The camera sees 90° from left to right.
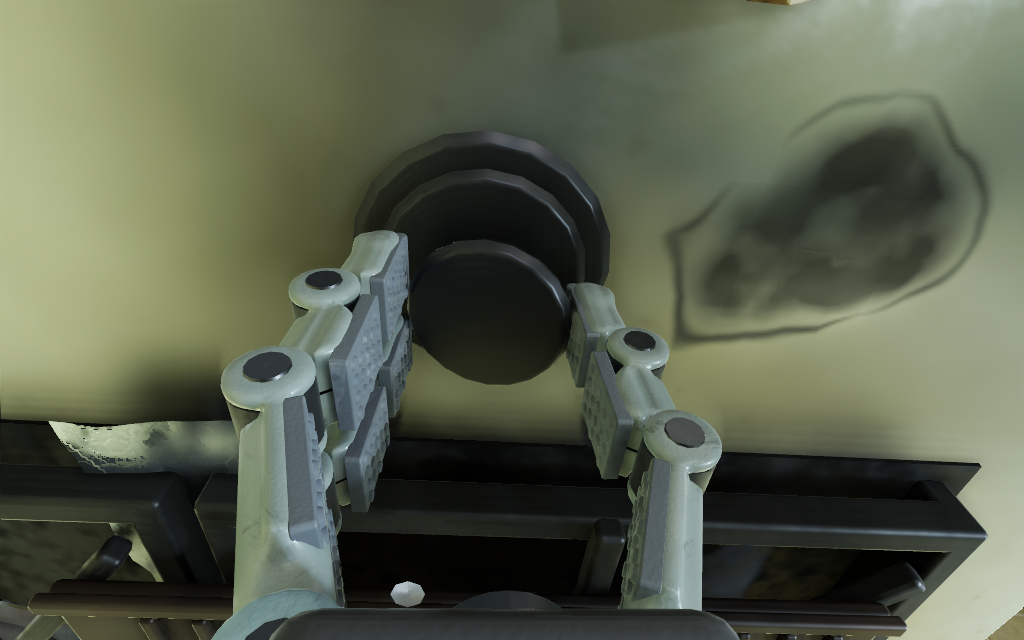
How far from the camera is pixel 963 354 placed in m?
0.195

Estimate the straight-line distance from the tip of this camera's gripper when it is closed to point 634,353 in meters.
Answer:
0.044

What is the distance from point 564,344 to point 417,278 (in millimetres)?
44

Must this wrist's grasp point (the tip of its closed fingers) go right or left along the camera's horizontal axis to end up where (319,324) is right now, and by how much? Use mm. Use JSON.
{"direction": "left", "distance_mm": 31}

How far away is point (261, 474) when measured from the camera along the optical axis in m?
0.073

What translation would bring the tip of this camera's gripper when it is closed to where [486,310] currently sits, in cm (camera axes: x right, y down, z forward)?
(0.0, -0.3, -0.6)

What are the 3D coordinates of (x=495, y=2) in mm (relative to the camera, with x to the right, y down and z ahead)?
(-4, -80, 130)

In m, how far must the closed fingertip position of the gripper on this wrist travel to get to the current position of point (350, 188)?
0.059

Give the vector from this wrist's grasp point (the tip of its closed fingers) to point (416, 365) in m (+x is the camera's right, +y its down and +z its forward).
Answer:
(-0.029, 0.017, 0.049)

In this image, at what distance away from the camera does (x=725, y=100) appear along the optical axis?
0.143 m

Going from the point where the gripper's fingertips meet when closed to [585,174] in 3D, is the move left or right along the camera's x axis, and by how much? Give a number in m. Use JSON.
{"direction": "right", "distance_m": 0.029}

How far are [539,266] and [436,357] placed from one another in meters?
0.044

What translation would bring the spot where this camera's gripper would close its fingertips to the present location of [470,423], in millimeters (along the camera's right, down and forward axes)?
(-10, 42, 66)

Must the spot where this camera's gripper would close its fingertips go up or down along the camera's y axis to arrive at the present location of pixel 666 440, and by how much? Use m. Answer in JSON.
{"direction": "down", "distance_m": 0.023}

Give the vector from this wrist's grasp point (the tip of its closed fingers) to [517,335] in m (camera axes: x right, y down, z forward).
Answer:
(0.009, 0.004, -0.003)

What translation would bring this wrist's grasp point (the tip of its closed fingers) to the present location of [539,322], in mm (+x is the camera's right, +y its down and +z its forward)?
(14, 0, -7)

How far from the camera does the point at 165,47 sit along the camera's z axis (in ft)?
0.441

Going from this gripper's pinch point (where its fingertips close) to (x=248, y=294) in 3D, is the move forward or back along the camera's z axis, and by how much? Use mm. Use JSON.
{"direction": "forward", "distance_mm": 30}

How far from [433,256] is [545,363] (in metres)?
0.043

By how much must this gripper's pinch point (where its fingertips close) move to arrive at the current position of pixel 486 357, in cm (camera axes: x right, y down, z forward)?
(0.0, 1.1, 0.3)
